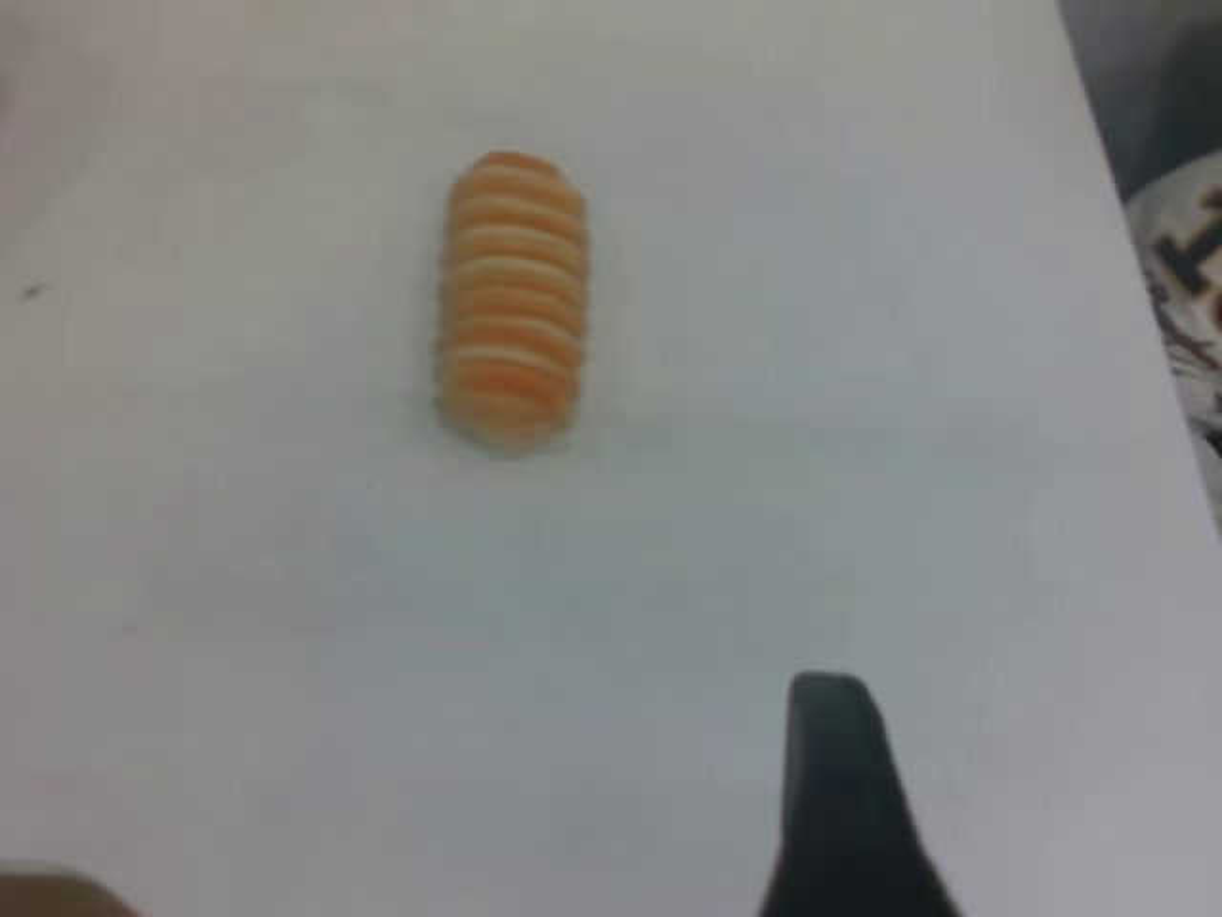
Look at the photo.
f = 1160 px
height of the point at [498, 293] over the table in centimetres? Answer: Its height is 4.3 centimetres.
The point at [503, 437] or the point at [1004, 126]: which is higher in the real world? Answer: It's the point at [503, 437].
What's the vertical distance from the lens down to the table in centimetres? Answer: It's 41.8 centimetres up.
